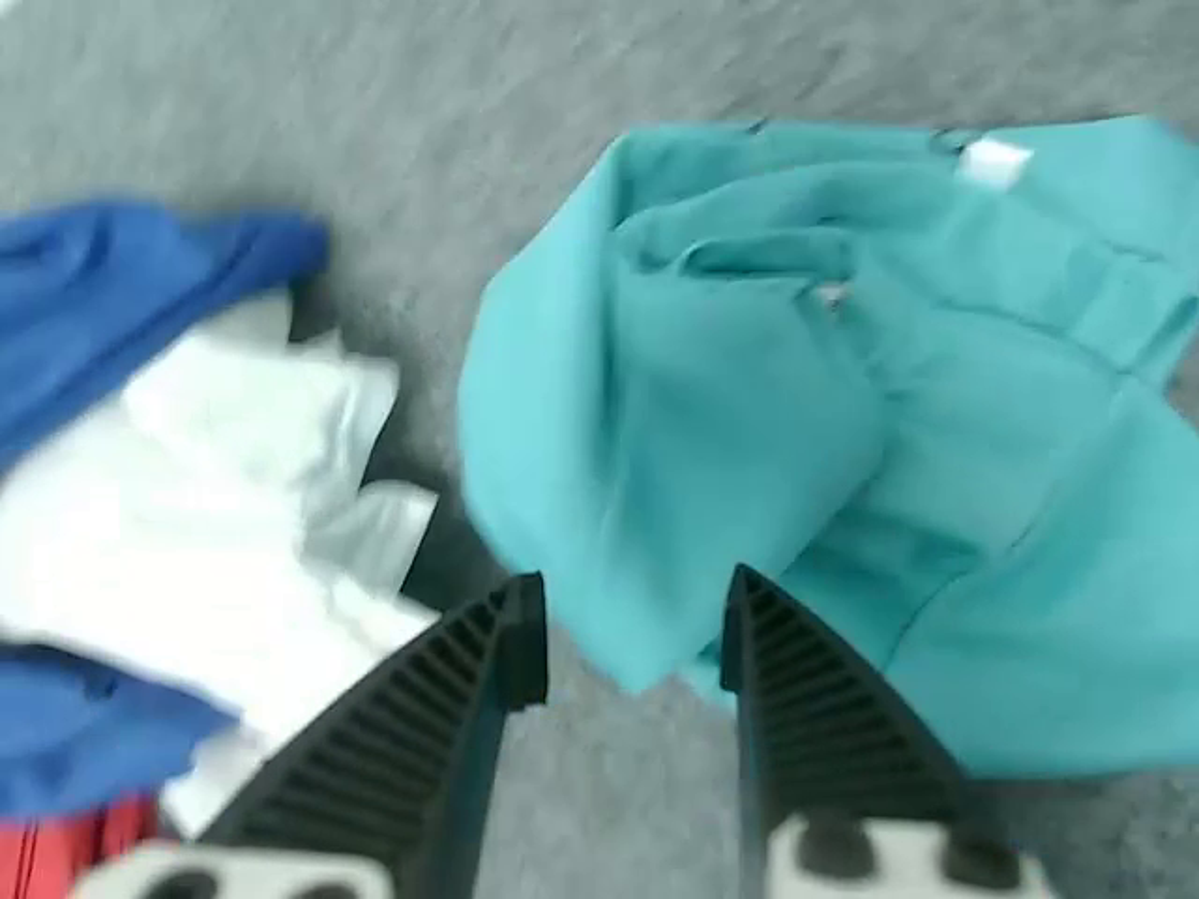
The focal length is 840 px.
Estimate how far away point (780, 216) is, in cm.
23.1
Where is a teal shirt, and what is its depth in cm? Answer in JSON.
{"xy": [947, 450], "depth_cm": 21.7}
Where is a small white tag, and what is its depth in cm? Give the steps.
Position in the image: (993, 163)
Opposite edges: (964, 152), (1021, 171)
Size in the image = √((1021 - 964)² + (171 - 152)²) = 60 px
Physical size ≈ 1.5 cm
Depth = focal length · physical size / size in the image = 840 · 1.5 / 60 = 21.0 cm
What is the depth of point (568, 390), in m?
0.214
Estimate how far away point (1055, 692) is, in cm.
21.1
